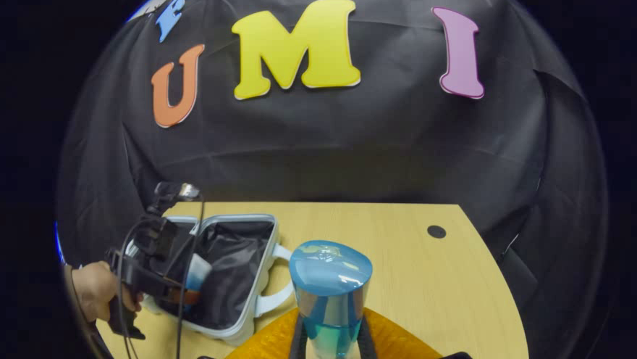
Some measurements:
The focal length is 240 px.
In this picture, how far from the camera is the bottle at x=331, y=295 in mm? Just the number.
82

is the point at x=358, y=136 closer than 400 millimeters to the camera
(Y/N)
N.

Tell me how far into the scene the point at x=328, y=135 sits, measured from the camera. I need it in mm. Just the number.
607

